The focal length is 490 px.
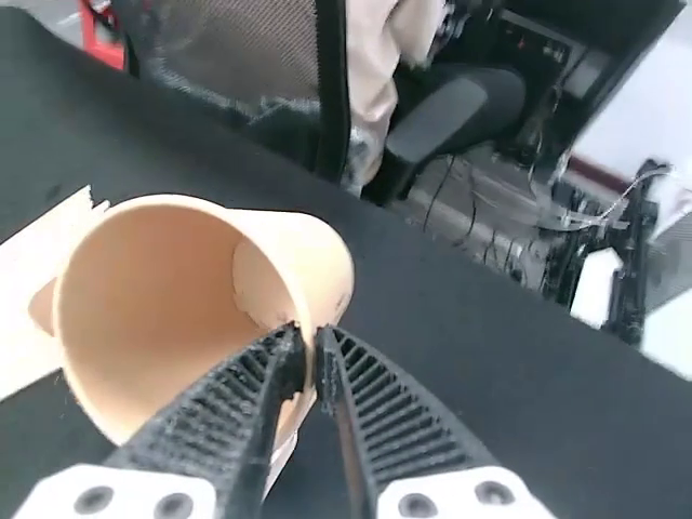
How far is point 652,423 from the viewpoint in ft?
1.42

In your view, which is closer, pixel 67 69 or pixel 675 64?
pixel 67 69

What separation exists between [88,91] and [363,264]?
0.36m

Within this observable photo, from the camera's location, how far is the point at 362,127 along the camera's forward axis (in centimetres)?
67.0

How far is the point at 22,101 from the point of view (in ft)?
1.68

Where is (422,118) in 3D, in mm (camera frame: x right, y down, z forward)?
(122, -198, 727)

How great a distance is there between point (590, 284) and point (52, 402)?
1.02 m

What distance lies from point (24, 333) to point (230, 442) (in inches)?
14.63

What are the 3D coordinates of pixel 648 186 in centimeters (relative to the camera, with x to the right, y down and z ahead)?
(84.2, -18.1, 134.7)

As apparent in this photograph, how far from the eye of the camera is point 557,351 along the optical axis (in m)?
0.46

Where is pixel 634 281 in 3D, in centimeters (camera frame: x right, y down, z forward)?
(60.2, 5.9, 100.9)

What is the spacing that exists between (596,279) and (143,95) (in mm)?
950

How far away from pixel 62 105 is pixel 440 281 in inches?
17.03

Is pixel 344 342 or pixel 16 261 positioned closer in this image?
pixel 344 342

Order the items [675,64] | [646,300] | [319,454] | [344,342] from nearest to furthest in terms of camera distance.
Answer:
[344,342] < [319,454] < [646,300] < [675,64]

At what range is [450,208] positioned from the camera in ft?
4.20

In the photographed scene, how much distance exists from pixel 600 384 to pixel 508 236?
0.85 m

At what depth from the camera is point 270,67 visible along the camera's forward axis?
0.57m

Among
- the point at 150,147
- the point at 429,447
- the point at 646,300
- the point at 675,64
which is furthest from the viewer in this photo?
the point at 675,64

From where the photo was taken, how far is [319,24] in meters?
0.49

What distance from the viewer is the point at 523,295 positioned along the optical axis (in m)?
0.48

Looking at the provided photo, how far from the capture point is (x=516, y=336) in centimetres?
45.7
